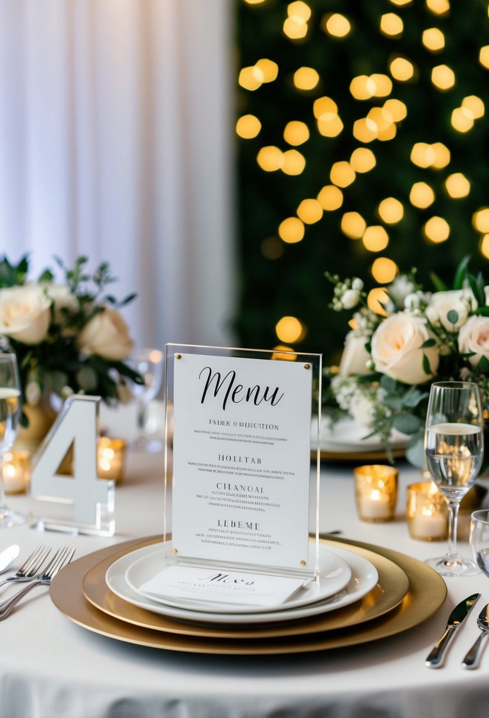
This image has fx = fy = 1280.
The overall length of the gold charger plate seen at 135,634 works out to 30.3 cm.
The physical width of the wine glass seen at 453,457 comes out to 5.3 cm.
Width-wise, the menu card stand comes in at 13.1 cm.
